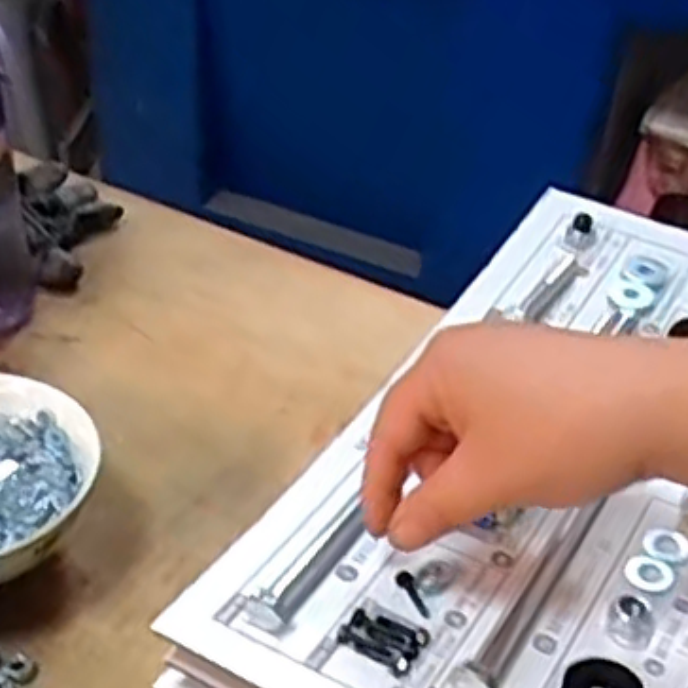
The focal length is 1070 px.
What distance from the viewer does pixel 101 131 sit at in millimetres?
2134

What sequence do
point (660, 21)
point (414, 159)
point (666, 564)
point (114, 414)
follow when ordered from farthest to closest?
point (414, 159) → point (660, 21) → point (114, 414) → point (666, 564)

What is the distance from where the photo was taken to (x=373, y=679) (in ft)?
1.25

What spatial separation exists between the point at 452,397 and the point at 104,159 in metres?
1.88

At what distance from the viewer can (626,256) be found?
0.62 metres

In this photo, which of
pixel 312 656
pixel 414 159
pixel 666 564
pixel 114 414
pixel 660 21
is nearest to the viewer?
pixel 312 656

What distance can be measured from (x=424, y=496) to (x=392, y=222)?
1.62 metres

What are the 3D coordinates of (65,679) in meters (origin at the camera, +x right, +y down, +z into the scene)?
(-0.133, 0.159, 0.490)

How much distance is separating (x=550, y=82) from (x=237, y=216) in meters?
0.69

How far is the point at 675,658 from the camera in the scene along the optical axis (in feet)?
1.30

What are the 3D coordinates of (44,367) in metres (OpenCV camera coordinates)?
(-0.192, 0.015, 0.683)

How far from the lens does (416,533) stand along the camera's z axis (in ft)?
1.29

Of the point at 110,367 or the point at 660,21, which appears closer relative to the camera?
the point at 110,367

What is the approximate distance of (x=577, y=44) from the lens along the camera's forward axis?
1.62 meters

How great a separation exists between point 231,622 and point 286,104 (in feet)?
5.30

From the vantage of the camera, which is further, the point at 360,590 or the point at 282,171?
the point at 282,171

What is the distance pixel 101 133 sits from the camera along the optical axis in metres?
2.14

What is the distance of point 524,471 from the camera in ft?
1.21

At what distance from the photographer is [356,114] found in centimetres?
187.4

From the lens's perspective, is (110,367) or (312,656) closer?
(312,656)

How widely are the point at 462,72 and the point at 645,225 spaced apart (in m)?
1.14

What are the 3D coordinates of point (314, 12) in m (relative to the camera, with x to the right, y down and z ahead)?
(-0.048, -0.528, 1.794)

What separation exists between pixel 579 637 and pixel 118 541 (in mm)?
268
